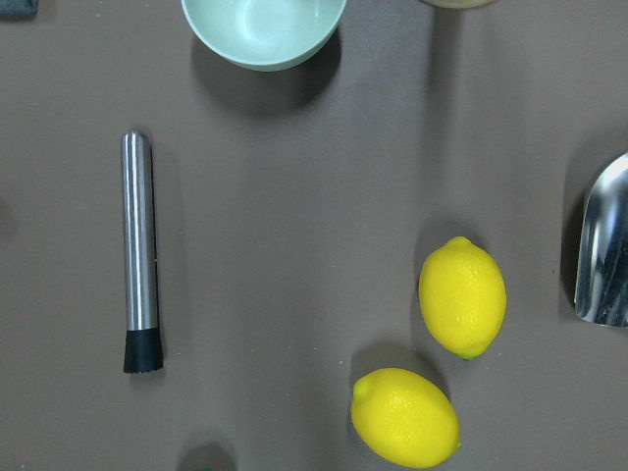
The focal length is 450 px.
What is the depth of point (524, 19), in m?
0.396
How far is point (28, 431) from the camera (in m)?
0.404
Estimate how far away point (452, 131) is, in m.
0.395
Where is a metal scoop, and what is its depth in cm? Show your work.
Position in the image: (601, 299)
Opposite edges: (601, 174), (601, 324)
Span in pixels = 324 - 174 = 150 px
Real span ≈ 12.3 cm
Distance from the camera = focal length · real span / span in pixels = 450 · 12.3 / 150 = 36.9 cm
